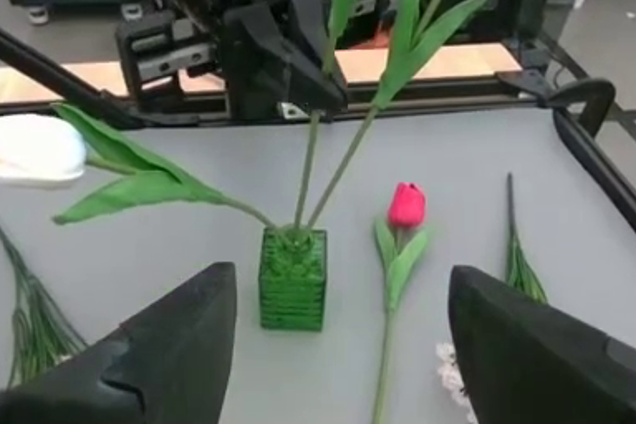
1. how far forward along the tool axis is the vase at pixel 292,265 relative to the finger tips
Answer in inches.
~10.1 inches
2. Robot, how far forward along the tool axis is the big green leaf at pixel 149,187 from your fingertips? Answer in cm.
~14.7 centimetres
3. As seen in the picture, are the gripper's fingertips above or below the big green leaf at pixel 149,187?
below
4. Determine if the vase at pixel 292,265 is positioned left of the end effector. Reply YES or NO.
YES
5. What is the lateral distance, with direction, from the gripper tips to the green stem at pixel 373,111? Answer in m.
0.037 metres right
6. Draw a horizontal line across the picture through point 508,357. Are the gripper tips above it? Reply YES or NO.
YES
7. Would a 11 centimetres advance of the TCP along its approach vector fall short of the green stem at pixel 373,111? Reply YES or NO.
YES
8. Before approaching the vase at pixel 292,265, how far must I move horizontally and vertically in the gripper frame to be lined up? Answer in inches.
0.6 inches left / 5.4 inches down
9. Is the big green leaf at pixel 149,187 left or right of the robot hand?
left
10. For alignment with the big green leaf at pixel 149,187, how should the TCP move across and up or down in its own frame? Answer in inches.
3.2 inches left / 1.3 inches down
